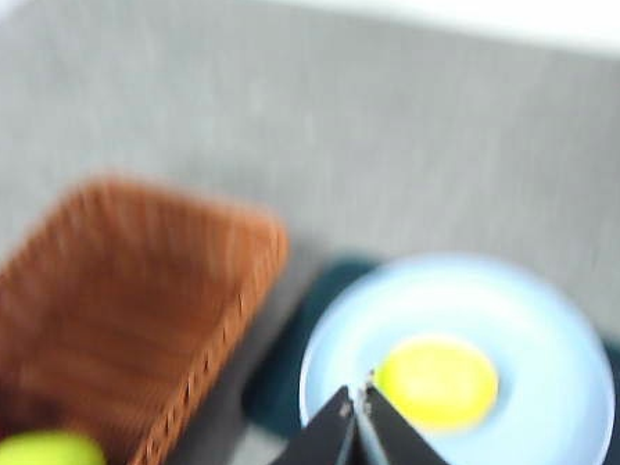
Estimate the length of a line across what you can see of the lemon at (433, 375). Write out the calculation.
True size ≈ 6.8 cm
Edges: (398, 344), (483, 420)
Apparent size = √((483 - 398)² + (420 - 344)²) = 114 px
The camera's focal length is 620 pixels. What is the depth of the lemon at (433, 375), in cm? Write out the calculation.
Depth = focal length × true size / apparent size = 620 × 6.8 / 114 = 37.0 cm
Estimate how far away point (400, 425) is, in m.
0.110
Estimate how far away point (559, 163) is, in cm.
56.3
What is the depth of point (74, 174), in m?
0.604
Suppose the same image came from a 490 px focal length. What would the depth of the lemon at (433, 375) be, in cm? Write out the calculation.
Depth = focal length × true size / apparent size = 490 × 6.8 / 114 = 29.2 cm
